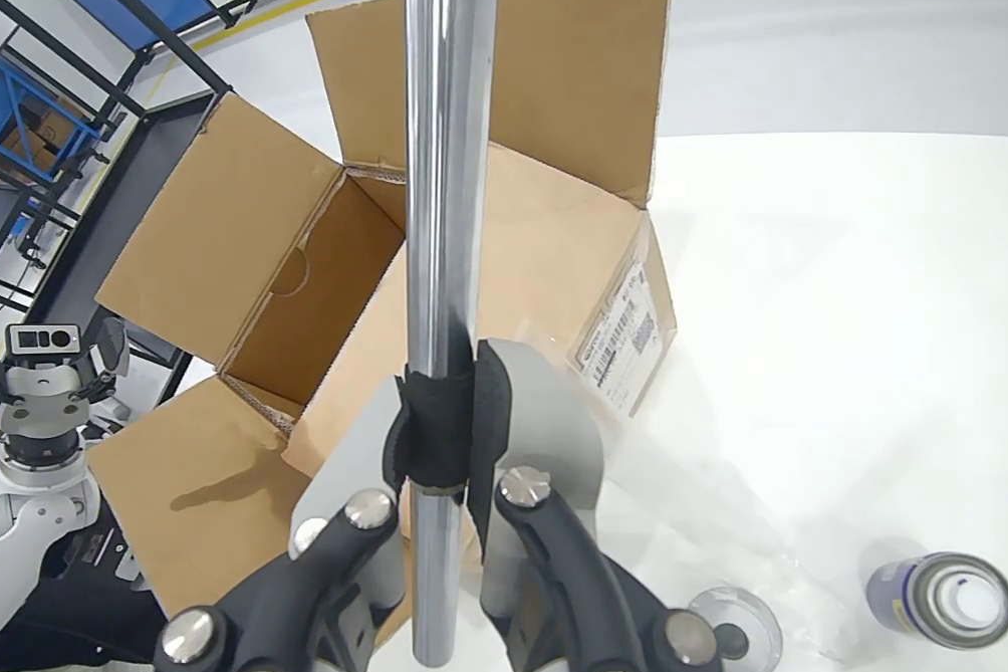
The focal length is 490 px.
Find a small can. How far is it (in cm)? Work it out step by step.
Position in the image: (939, 593)
Edge pixels: (939, 552), (939, 646)
Size in the image = 646 - 552 = 94 px
Real size ≈ 4.1 cm
Distance from the camera = focal length * real size / size in the image = 490 * 4.1 / 94 = 21.4 cm
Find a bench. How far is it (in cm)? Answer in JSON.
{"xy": [886, 327], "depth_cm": 33.5}
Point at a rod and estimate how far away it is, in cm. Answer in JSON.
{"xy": [445, 78], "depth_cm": 8.2}
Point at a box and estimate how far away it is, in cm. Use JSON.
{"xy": [286, 301], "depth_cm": 47.6}
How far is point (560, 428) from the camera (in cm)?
9.5
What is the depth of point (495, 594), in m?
0.091
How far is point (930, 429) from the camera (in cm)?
30.4
